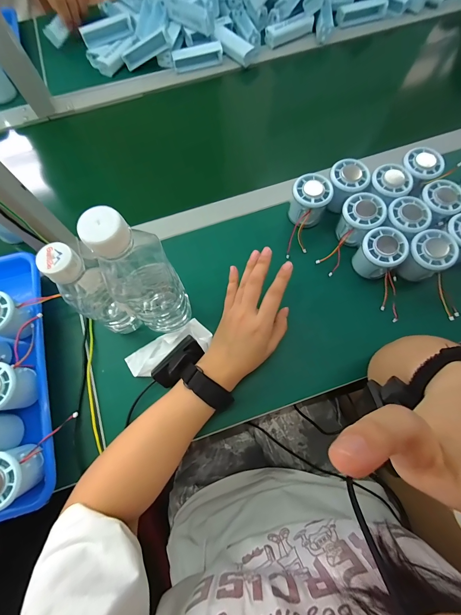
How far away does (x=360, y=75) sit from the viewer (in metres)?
1.082

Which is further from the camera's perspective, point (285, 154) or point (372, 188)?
point (285, 154)

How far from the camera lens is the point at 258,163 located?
5.230ft

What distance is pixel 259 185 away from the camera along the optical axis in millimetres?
1689

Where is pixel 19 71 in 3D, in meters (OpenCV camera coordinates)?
(-0.359, -0.400, 0.468)

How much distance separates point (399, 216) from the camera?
1.247 ft

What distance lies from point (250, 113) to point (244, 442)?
1528 millimetres

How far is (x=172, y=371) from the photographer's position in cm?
33.5

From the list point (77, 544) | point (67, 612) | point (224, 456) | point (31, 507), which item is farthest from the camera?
point (224, 456)

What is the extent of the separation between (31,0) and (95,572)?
1.213m

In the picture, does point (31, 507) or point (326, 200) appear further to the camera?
point (326, 200)

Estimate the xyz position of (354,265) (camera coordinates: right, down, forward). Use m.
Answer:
(0.187, -0.063, 0.416)

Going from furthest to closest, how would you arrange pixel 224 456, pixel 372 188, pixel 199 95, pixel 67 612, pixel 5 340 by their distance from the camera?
pixel 199 95 > pixel 224 456 > pixel 372 188 > pixel 5 340 > pixel 67 612

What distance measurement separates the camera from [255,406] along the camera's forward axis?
0.349 m

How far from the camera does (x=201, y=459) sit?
49.0 centimetres

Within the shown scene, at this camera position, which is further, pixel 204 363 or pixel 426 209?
pixel 426 209

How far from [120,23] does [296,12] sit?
0.359 meters

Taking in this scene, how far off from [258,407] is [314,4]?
792mm

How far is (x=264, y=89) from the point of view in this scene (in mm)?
1273

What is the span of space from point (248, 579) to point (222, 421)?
144 millimetres

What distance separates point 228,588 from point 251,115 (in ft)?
5.569

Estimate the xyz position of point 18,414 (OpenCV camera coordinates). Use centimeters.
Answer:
(-27.6, 13.9, 35.8)

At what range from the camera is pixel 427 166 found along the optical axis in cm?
40.5
